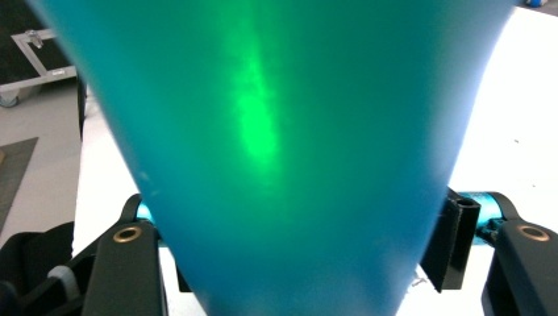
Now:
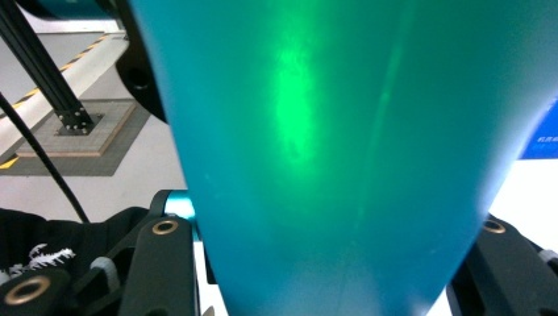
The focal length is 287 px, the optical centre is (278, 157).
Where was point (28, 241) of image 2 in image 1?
out of view
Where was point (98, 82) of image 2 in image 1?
out of view
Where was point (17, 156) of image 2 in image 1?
out of view
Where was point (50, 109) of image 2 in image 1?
out of view
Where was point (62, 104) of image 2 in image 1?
out of view
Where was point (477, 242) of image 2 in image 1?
on the gripper
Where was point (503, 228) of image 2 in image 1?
on the gripper
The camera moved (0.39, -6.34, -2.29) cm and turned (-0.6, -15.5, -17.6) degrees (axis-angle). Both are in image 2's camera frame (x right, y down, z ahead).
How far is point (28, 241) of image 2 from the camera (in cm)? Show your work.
Match in image 1: out of view, so can't triangulate
Depth by eye ≈ 30.2 cm
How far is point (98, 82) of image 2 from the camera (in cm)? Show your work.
Match in image 1: out of view, so can't triangulate
Depth by eye ≈ 194.7 cm
